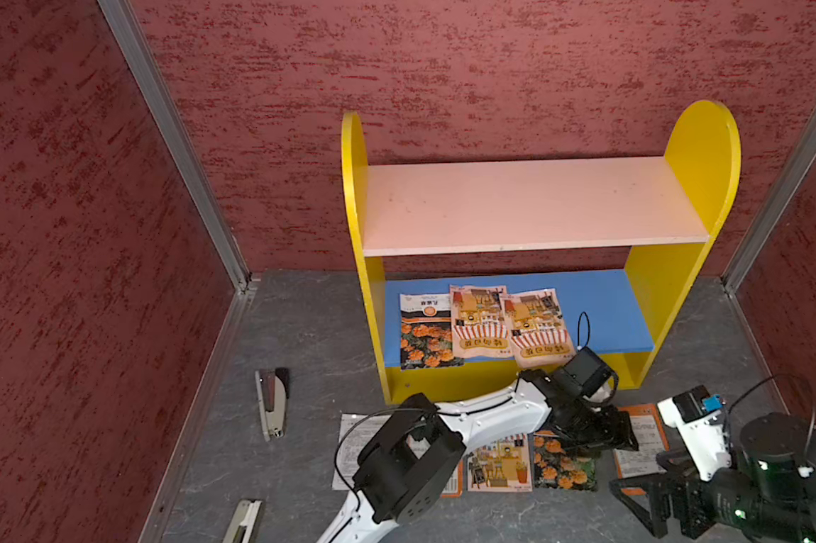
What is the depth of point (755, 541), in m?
0.53
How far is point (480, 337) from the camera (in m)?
0.93
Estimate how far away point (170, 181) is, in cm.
98.3
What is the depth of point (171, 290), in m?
0.98
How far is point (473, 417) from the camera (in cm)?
61.9
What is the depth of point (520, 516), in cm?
87.6
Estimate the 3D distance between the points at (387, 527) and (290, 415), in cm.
46.2
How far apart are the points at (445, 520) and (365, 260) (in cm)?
46.3
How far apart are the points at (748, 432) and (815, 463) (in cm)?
6.4
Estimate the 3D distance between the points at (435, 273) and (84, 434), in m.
0.76
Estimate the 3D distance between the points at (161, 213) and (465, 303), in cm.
58.7
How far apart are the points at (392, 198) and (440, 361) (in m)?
0.29
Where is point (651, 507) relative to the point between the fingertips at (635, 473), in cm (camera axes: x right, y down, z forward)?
-1.6, 0.7, -9.7
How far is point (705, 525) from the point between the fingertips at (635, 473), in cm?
10.5
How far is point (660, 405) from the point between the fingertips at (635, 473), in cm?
11.2
